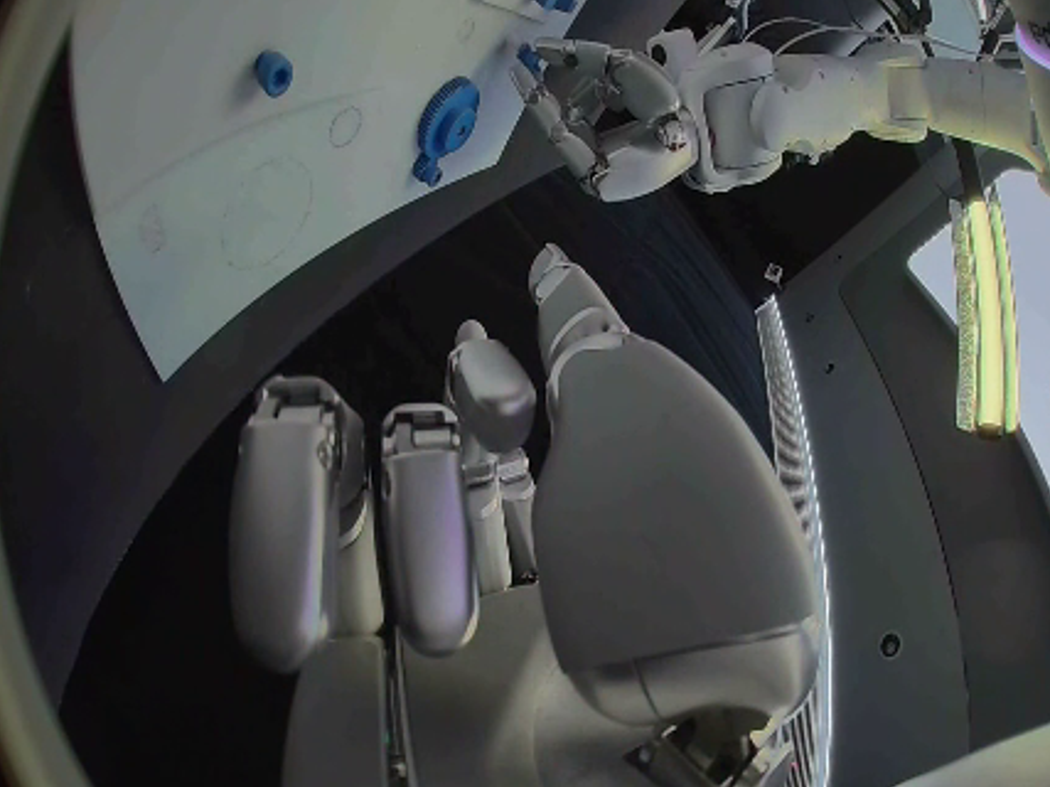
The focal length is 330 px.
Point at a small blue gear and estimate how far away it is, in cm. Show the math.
Location: (451, 116)
Endpoints: (416, 175), (471, 82)
Apparent size = sqrt((471 - 416)^2 + (175 - 82)^2) = 108 px
Real size ≈ 7.8 cm
Distance = focal length * real size / apparent size = 330 * 7.8 / 108 = 23.8 cm
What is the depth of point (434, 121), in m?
0.21
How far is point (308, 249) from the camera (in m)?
0.19
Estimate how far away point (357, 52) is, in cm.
12.0
